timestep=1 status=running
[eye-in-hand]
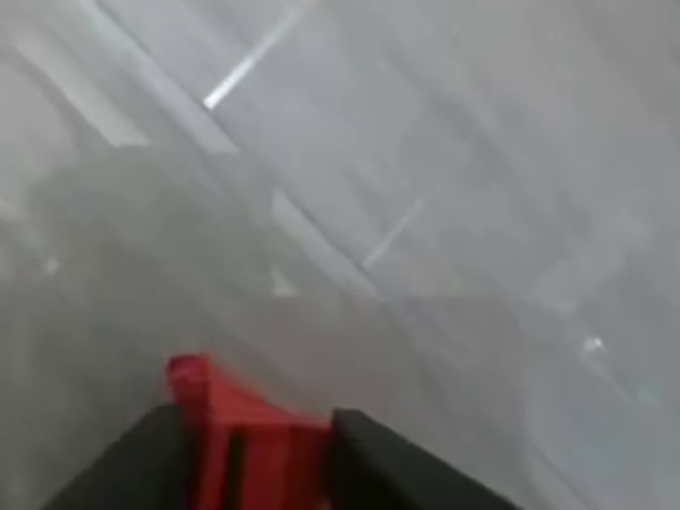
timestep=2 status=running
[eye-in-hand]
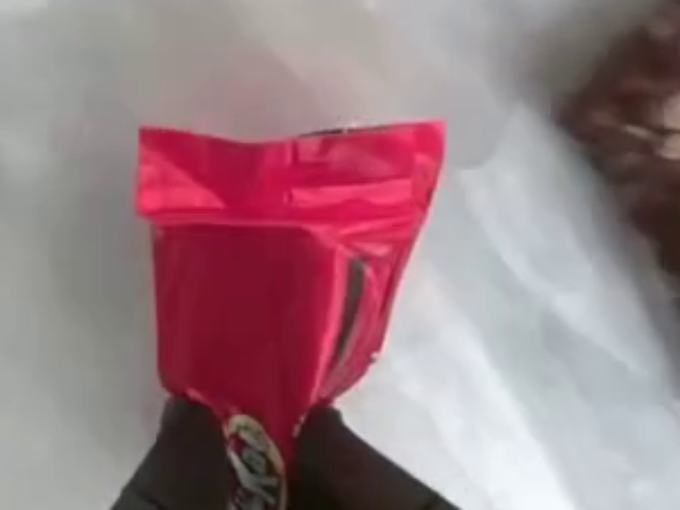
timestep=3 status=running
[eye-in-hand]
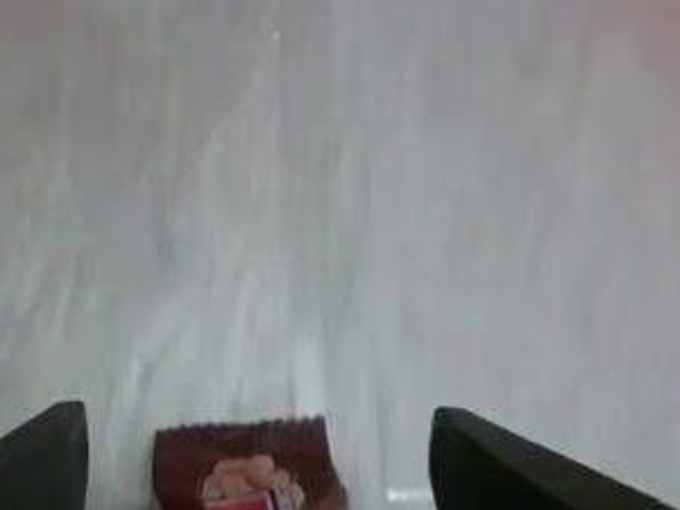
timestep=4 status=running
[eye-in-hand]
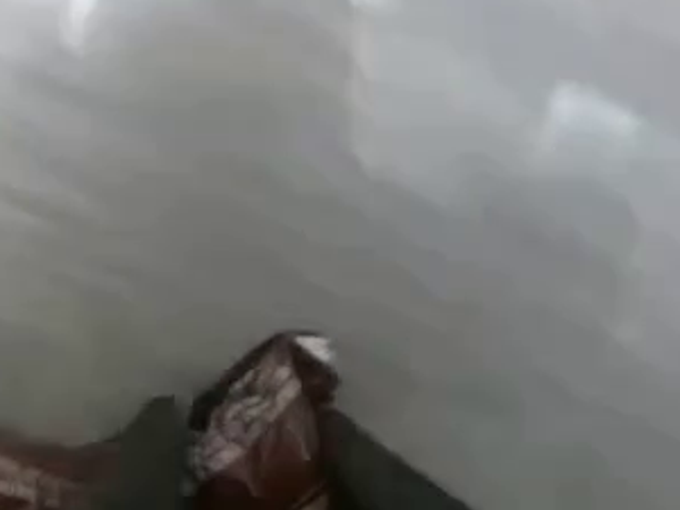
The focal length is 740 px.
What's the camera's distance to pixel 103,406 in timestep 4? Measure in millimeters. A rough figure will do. 109mm
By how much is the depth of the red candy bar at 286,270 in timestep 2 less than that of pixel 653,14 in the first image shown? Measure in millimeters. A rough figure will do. 37mm
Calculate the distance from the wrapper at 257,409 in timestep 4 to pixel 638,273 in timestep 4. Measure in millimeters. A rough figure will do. 60mm
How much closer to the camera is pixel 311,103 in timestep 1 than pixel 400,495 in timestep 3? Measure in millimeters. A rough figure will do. 51mm
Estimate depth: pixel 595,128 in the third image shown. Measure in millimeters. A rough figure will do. 223mm
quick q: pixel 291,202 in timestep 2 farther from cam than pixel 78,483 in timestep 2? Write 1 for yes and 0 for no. 0
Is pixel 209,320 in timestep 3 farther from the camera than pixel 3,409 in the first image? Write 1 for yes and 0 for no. 1
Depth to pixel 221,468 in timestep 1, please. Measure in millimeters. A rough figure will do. 99mm
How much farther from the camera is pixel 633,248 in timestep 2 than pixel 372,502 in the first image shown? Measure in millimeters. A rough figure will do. 49mm
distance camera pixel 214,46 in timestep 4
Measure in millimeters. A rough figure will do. 100mm
